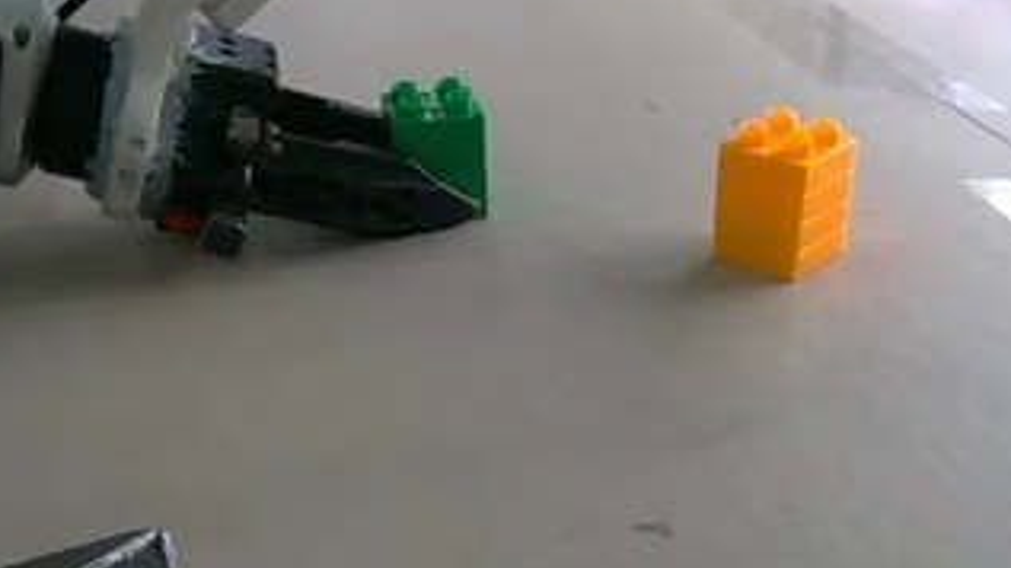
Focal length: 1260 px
2 cm wide hole, the yellow cube near (789, 170) pass or not
(yes/no)
No.

What depth does the camera see the yellow cube near (789, 170) at? In centimetres, please.
Approx. 36.3 cm.

